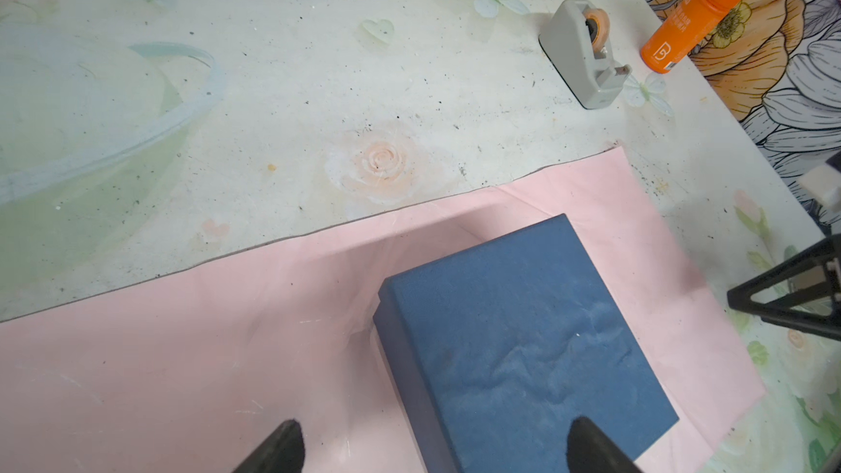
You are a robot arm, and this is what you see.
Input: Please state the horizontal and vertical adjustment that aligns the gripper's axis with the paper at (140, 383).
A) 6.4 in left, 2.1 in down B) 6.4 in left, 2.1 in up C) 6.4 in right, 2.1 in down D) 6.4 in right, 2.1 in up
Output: A)
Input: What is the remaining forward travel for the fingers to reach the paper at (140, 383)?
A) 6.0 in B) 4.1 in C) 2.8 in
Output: C)
